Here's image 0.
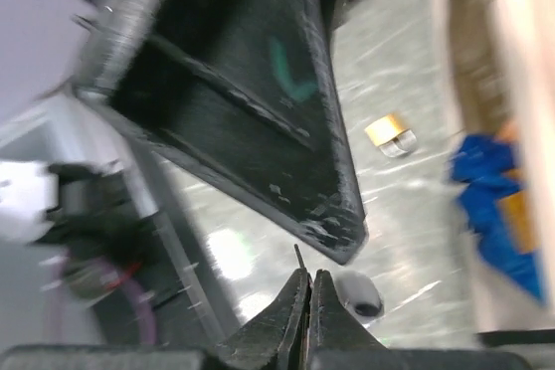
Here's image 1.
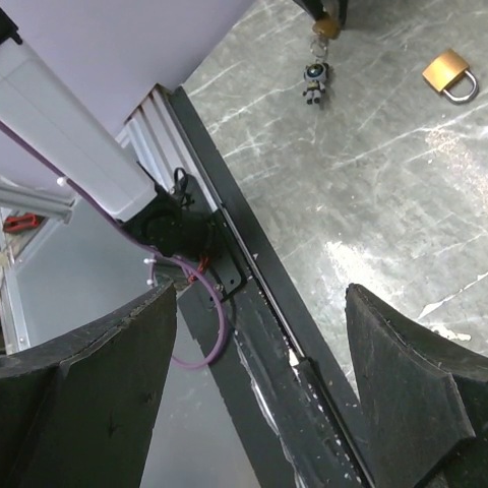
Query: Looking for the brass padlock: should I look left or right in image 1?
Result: right
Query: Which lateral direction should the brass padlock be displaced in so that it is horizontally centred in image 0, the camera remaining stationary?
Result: left
